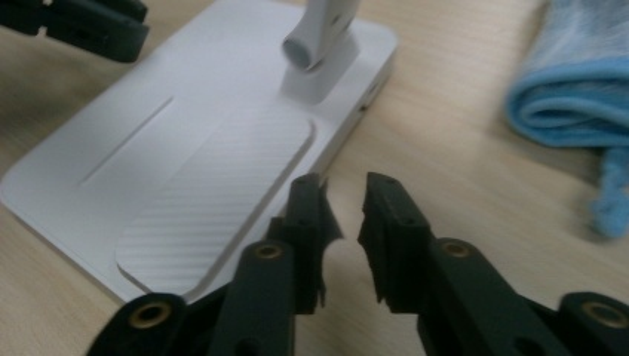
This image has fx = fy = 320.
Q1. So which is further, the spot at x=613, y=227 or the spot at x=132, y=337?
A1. Farther: the spot at x=613, y=227

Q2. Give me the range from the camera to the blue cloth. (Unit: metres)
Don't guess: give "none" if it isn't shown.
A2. The camera is 0.124 m from the blue cloth.

